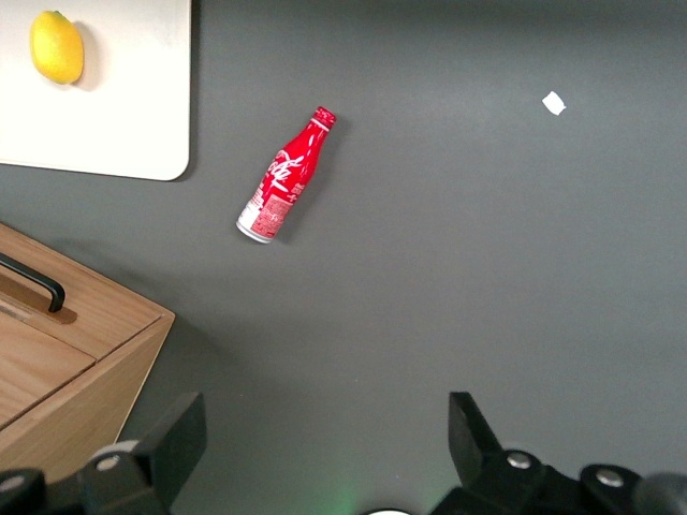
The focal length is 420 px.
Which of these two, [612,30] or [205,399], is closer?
[612,30]

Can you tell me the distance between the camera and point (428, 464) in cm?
64.9

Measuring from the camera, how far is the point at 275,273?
0.591 m

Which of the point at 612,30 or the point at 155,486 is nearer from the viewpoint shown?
the point at 155,486

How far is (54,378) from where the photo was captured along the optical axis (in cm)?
39.4

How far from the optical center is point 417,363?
2.012ft

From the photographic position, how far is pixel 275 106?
21.38 inches

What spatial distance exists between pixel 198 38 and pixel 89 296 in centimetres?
36.3

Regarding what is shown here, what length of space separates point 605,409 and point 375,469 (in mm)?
365

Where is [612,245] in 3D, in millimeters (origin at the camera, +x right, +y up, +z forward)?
(364, 18, 566)

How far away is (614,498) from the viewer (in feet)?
0.269

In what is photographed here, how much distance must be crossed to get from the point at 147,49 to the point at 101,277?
319 mm

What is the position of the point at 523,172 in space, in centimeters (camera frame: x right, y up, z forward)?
(23.3, 11.5, 55.0)

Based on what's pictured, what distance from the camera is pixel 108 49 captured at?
1.753ft

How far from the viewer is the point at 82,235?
58.9cm

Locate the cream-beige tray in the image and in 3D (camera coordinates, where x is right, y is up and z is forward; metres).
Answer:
[140,106], at (-0.278, 0.202, 0.547)

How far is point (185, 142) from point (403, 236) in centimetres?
32.1

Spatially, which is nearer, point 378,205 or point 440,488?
point 378,205
